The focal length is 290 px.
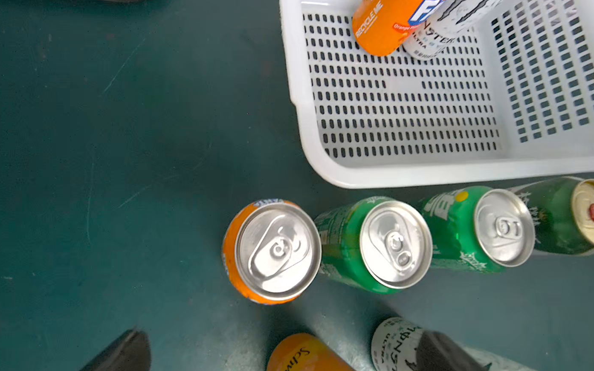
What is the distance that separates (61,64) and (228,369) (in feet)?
1.016

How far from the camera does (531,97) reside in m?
0.355

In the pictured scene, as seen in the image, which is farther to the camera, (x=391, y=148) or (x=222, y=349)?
(x=391, y=148)

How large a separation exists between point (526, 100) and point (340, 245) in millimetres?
323

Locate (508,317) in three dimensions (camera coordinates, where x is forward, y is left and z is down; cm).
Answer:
(34.0, -24.1, 14.2)

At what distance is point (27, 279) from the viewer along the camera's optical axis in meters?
0.226

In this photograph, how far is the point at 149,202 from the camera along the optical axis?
26.1 centimetres

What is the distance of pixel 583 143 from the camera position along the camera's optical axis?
317 millimetres

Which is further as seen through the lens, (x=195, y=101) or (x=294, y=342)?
(x=195, y=101)

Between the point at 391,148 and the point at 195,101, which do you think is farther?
the point at 391,148

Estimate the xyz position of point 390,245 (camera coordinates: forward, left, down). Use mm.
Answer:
(194, -62, 37)

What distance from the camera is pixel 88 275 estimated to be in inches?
9.37

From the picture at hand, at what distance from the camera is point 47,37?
0.264 meters

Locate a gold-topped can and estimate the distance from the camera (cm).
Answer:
(588, 214), 24.7 cm

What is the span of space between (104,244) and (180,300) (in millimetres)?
82

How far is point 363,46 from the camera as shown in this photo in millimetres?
339

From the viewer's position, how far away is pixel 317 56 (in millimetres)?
334

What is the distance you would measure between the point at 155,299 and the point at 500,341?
14.54 inches
